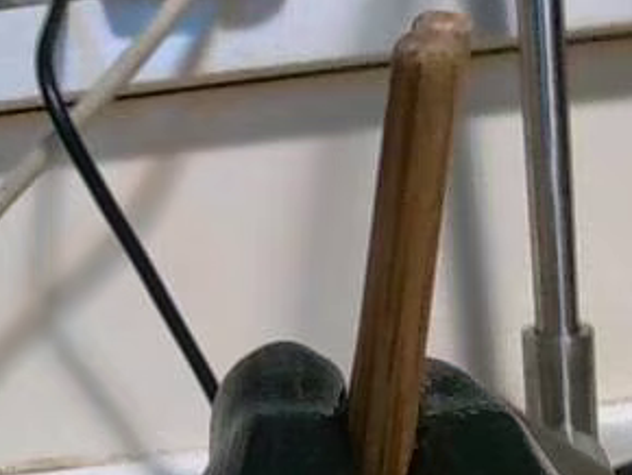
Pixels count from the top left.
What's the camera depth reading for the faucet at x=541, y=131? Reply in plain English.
The range from the camera to the faucet at x=541, y=131 is 33 centimetres.

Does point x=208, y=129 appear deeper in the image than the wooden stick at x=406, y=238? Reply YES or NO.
YES

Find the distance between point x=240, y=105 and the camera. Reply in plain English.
From the viewpoint of this photo, point x=240, y=105 is 38 centimetres away.

